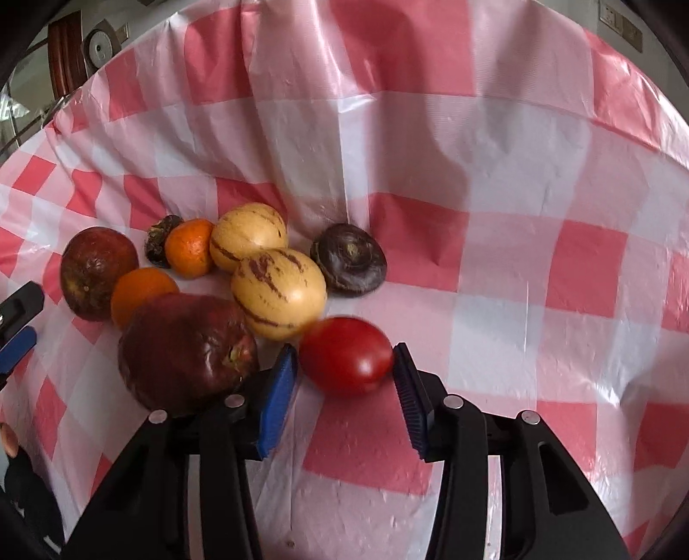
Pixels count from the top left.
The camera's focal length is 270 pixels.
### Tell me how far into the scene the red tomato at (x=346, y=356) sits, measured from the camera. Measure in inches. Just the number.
3.9

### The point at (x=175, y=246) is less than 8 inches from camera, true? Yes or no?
Yes.

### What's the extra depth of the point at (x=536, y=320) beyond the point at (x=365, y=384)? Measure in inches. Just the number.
1.1

